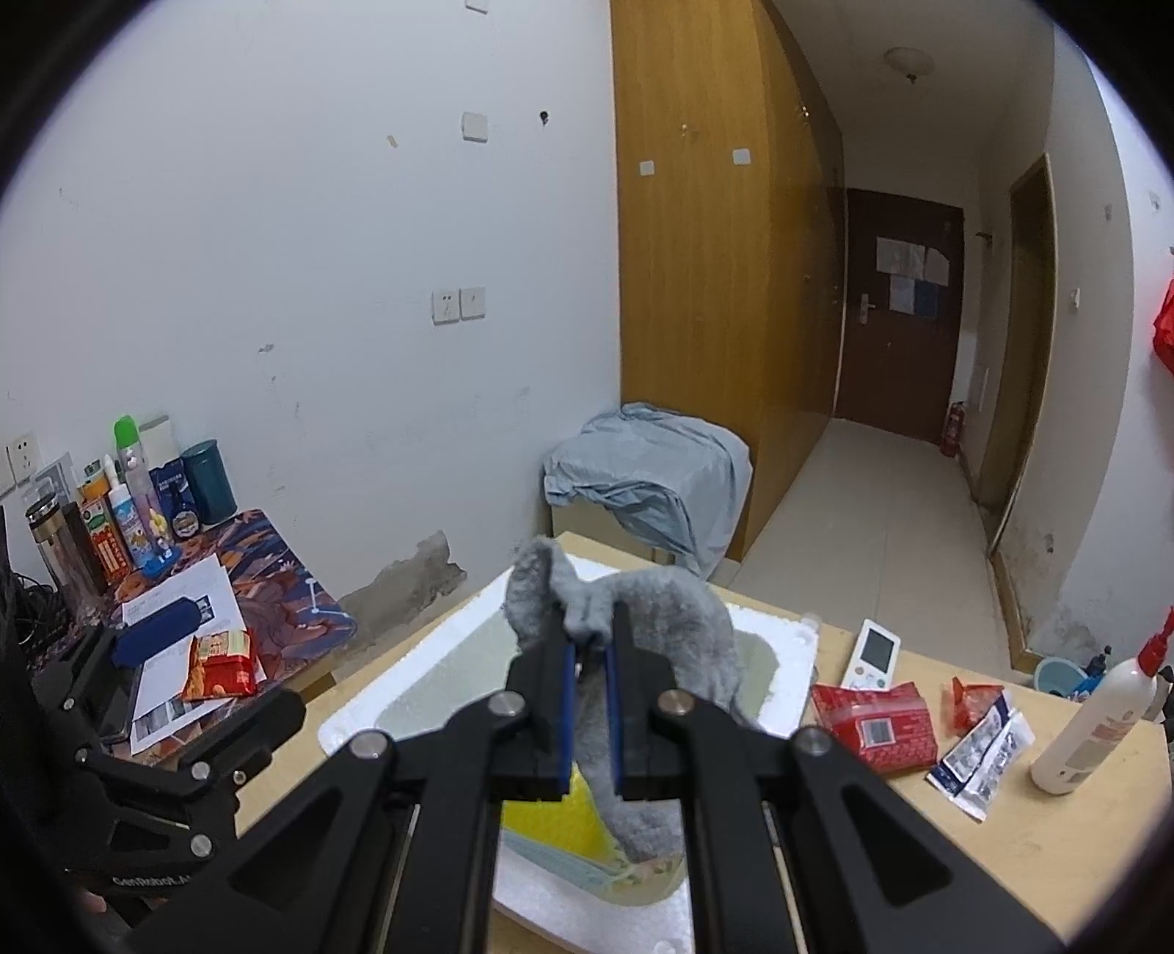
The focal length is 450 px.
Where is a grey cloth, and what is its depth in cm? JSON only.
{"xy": [670, 475], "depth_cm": 131.6}
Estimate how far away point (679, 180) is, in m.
1.262
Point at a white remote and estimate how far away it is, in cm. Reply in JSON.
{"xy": [874, 657], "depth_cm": 34.3}
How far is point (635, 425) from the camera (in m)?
1.637
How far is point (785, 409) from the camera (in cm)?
179.3
